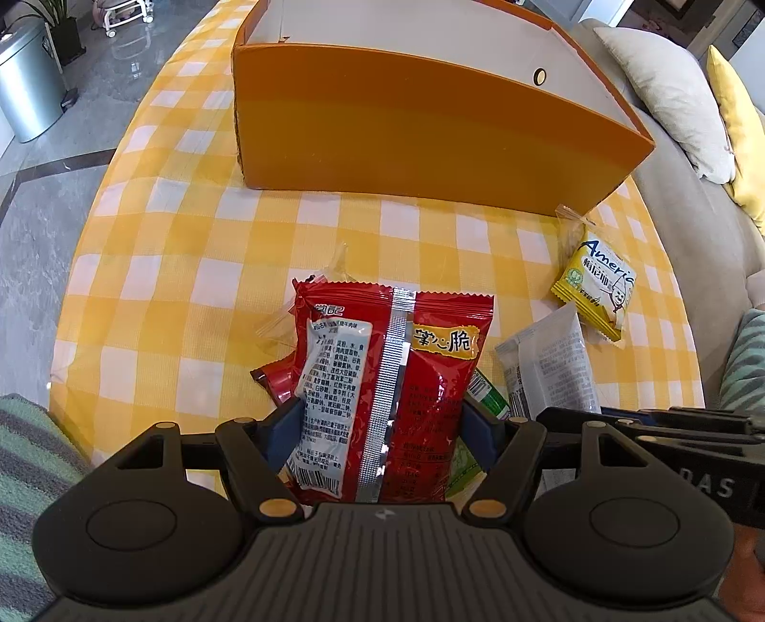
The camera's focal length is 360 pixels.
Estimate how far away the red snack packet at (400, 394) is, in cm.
14.3
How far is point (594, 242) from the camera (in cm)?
24.2
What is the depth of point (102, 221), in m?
0.19
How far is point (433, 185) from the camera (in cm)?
23.8
